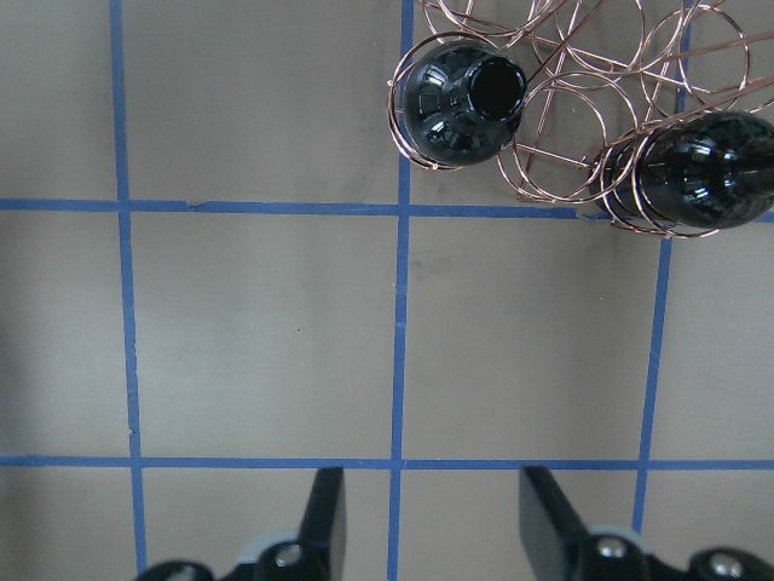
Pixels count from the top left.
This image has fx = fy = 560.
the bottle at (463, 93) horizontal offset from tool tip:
Right 0.020 m.
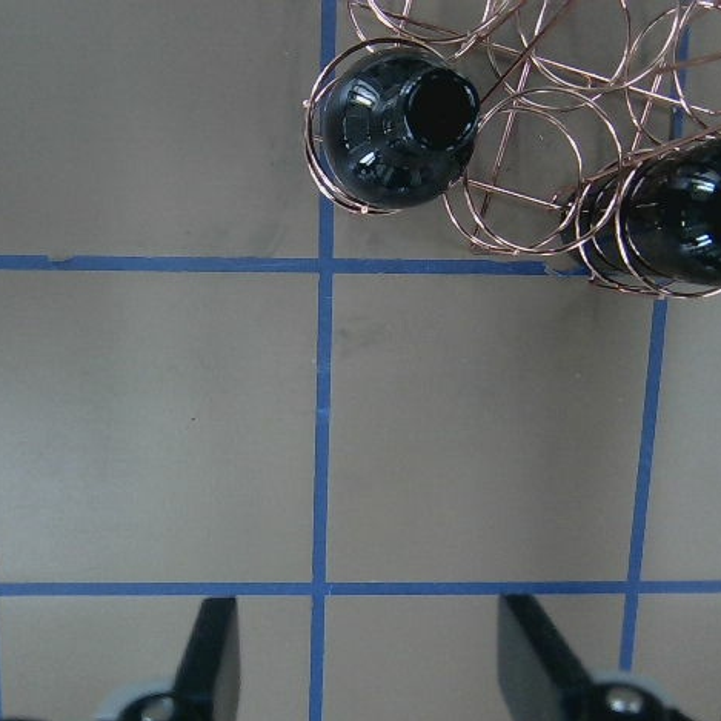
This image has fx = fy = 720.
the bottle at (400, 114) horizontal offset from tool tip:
Right 0.017 m.
